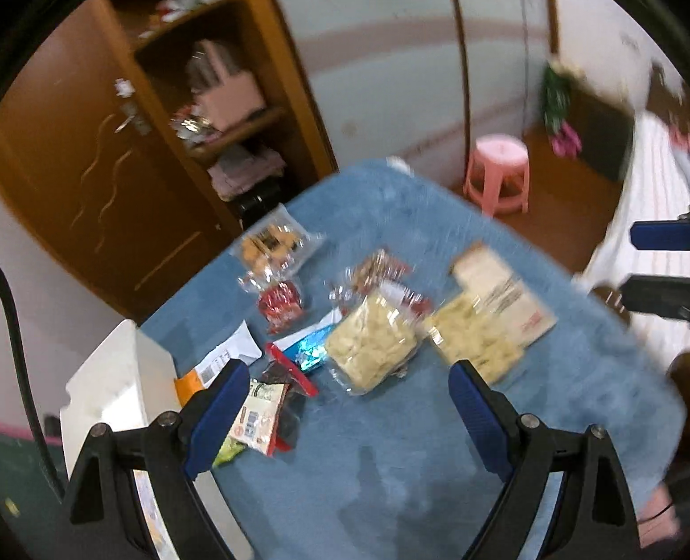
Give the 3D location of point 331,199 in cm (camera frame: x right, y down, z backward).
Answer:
(-2.1, -12.3, -40.7)

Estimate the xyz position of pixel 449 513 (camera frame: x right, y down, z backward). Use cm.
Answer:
(8.9, 19.7, -15.6)

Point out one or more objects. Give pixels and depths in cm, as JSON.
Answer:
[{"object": "shiny blue wrapper", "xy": [310, 351], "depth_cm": 26.2}, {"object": "blue cloth", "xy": [392, 478], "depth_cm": 18.9}, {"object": "small printed sachet", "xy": [259, 418], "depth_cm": 21.7}, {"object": "tan flat packet", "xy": [504, 295], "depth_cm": 24.3}, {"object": "red packet", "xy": [283, 304], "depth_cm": 28.2}, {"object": "white bin", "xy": [121, 380], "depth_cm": 29.3}]

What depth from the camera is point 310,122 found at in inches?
26.86

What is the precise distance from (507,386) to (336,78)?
2.729 feet

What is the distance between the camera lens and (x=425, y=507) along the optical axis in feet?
0.543

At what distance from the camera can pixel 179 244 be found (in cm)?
129.3

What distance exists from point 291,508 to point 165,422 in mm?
210

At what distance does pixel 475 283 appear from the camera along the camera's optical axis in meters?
0.259

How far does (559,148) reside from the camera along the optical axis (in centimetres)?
131.3

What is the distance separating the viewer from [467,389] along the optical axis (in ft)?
0.294

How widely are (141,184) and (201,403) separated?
1.373 meters

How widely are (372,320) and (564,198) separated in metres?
1.586

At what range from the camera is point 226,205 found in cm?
129.2

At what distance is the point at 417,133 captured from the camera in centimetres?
96.0

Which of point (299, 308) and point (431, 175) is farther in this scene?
point (431, 175)

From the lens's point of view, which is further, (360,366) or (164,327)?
(164,327)
